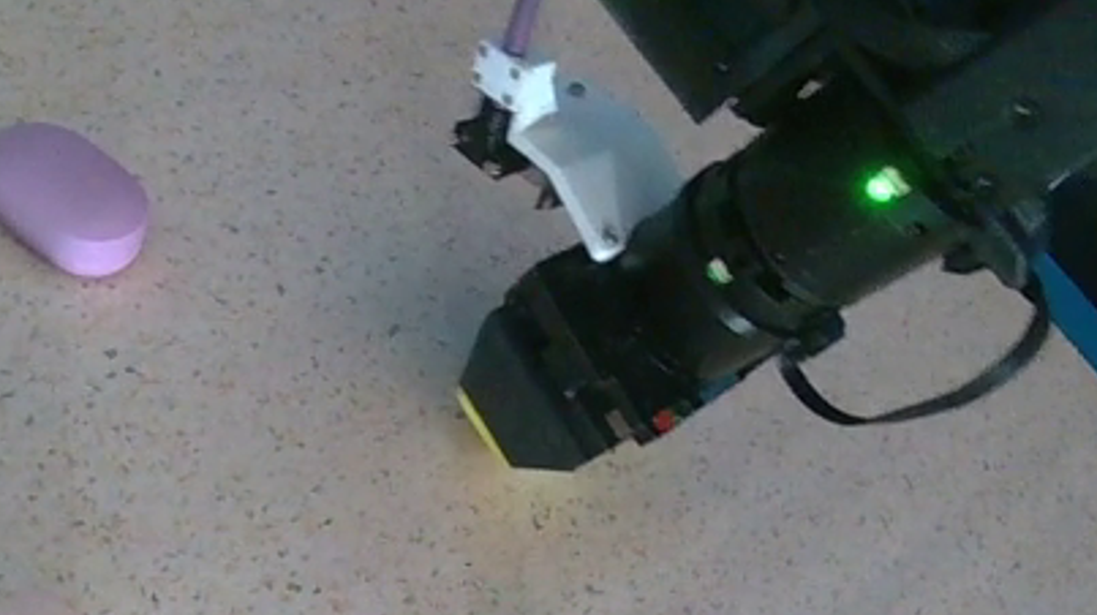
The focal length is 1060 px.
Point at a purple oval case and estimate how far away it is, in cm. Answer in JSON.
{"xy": [61, 191], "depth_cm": 36.5}
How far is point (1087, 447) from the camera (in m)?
0.570
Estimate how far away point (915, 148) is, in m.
0.244
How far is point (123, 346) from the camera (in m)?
0.373
